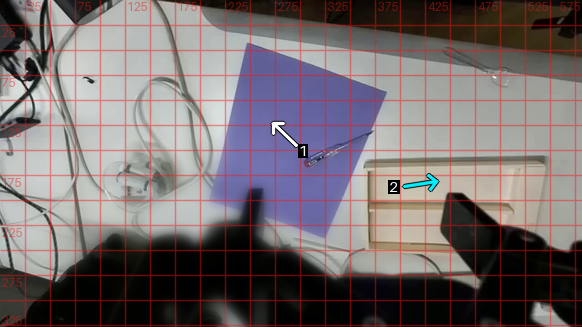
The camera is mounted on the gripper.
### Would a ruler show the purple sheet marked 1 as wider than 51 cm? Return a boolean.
false

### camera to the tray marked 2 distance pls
around 60.6 cm

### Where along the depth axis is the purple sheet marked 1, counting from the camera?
around 63.3 cm

